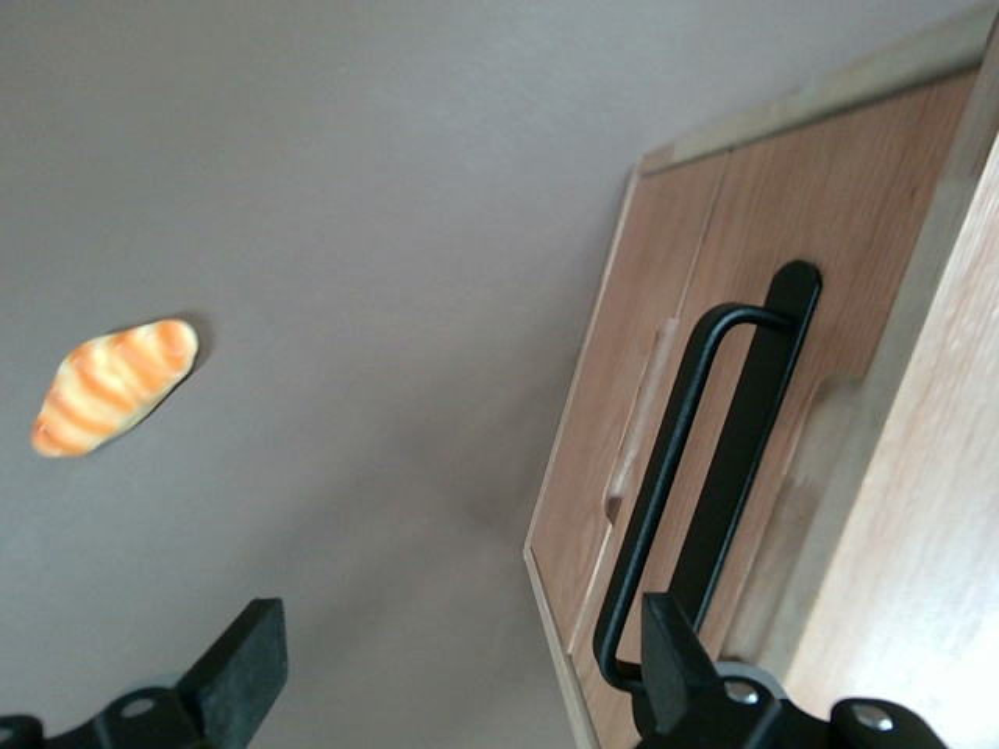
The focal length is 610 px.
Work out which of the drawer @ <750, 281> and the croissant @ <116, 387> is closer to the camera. The drawer.
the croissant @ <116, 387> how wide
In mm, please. 66 millimetres.
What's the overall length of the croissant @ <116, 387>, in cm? 13.9 centimetres.
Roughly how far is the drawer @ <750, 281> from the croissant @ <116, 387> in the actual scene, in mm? 421 millimetres.
